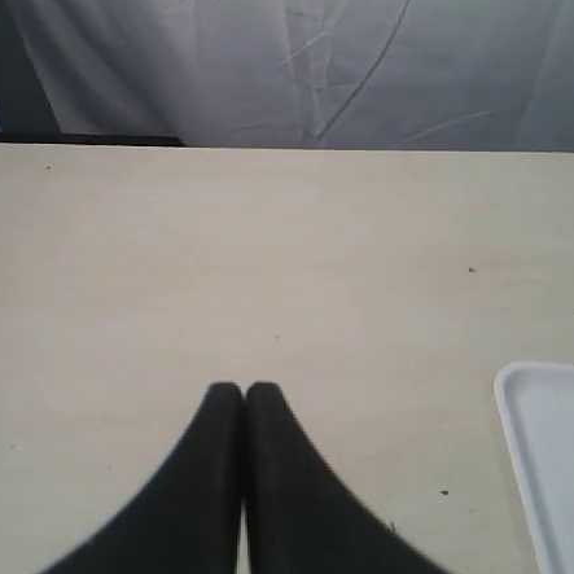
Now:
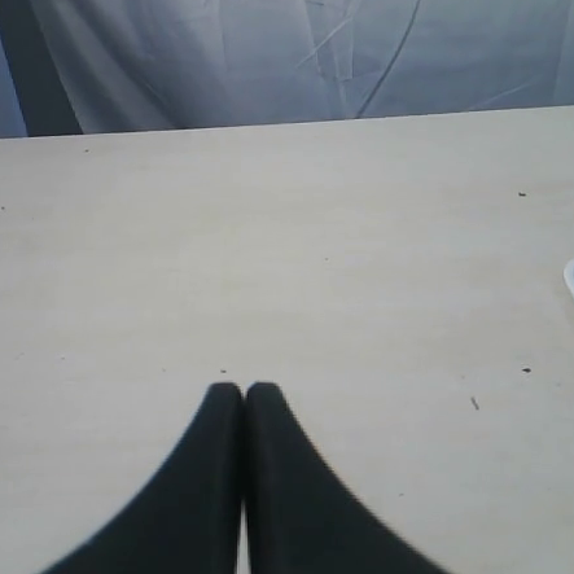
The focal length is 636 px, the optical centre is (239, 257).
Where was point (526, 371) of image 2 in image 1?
[444, 493]
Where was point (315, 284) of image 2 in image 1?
[262, 369]
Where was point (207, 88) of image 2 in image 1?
[179, 83]
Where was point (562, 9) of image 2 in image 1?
[544, 39]
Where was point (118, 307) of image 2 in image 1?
[71, 385]
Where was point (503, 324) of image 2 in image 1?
[431, 434]
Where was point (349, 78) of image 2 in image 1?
[323, 87]
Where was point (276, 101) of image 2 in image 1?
[249, 103]
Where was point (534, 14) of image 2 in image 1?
[515, 42]
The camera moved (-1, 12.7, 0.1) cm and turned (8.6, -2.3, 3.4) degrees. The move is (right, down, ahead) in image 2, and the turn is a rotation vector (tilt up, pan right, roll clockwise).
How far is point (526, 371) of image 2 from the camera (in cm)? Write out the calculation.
Same point in image 1: (444, 493)
Lens distortion: small
Without the rotation = (444, 493) rotated by (-8.6, 2.3, -3.4) degrees = (506, 599)
Parallax in y = 599 - 371 = 228 px
Pixels from centre = 599 - 257 = 342 px
Depth = (focal length * move down - pixels from centre * move ahead) / parallax = (636 * 12.7 - 342 * 0.1) / 228 = (8077.2 - 34.2) / 228 = 8043 / 228 = 35.3 cm
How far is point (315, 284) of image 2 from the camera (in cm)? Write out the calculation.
Same point in image 1: (262, 369)
Lens distortion: small
Without the rotation = (262, 369) rotated by (-8.6, 2.3, -3.4) degrees = (299, 469)
Parallax in y = 469 - 284 = 185 px
Pixels from centre = 469 - 257 = 212 px
Depth = (focal length * move down - pixels from centre * move ahead) / parallax = (636 * 12.7 - 212 * 0.1) / 185 = (8077.2 - 21.2) / 185 = 8056 / 185 = 43.5 cm
